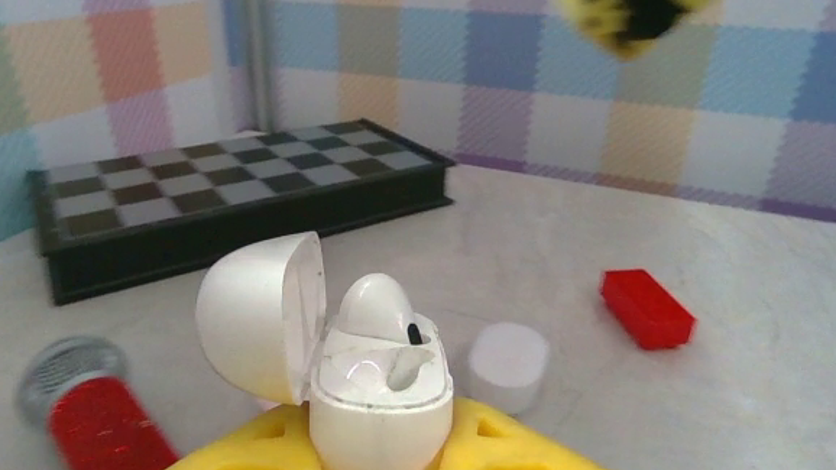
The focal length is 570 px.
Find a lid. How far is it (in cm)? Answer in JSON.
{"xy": [261, 308], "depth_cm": 7.1}
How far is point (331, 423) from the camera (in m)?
0.07
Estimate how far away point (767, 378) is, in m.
0.34
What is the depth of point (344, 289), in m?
0.42
